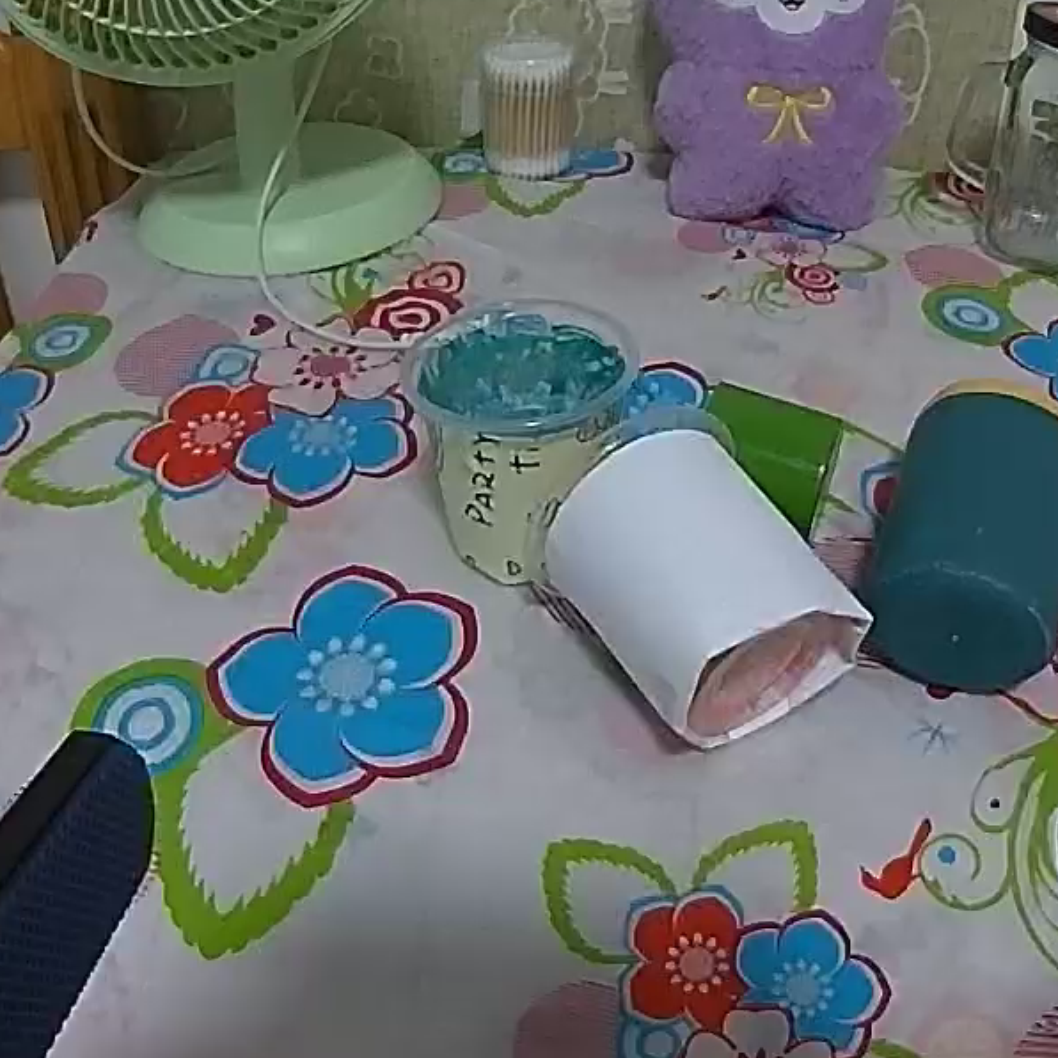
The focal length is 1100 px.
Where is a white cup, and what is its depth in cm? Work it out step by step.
Position in the image: (696, 588)
Edges: (610, 660), (781, 513)
Apparent size = √((781 - 610)² + (660 - 513)²) = 225 px
Real size ≈ 6.3 cm
Distance from the camera = focal length × real size / apparent size = 1100 × 6.3 / 225 = 30.8 cm
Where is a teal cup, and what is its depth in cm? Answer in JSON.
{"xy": [980, 544], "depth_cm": 31.6}
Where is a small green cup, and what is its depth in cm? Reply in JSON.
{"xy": [785, 437], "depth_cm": 36.2}
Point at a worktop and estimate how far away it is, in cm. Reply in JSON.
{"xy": [412, 970], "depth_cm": 25.5}
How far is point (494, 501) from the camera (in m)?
0.34
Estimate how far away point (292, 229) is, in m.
0.54
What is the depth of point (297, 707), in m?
0.32
